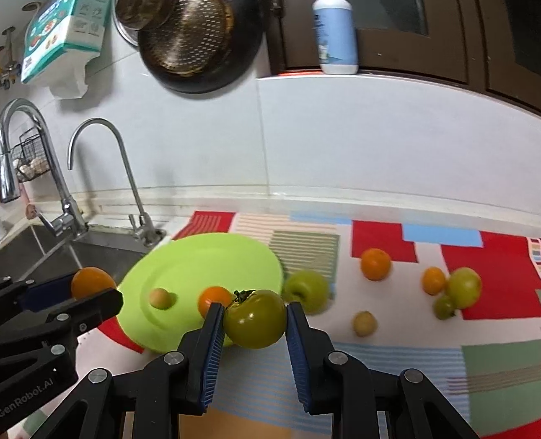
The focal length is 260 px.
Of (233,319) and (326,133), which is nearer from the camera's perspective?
(233,319)

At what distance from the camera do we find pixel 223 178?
471mm

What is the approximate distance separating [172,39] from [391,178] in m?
0.412

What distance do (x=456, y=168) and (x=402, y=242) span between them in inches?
6.34

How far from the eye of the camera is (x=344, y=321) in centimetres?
26.0

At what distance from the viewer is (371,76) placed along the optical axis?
1.059ft

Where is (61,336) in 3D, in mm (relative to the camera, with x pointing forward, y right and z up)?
(83, -98, -54)

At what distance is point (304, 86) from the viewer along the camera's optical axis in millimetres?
352

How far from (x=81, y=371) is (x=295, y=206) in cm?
40.3

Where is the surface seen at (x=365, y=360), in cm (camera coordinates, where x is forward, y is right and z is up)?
(21.3, 9.6, -13.5)

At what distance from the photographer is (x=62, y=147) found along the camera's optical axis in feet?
1.766

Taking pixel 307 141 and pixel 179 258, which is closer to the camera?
pixel 179 258

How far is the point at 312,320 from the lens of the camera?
10.47 inches

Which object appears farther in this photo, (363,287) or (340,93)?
(340,93)

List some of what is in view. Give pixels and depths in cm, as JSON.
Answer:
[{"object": "green tomato", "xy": [256, 318], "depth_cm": 10.2}, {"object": "green plate", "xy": [188, 262], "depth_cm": 36.7}]

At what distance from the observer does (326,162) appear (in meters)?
0.407

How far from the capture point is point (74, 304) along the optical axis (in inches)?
4.24

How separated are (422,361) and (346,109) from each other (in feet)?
1.131
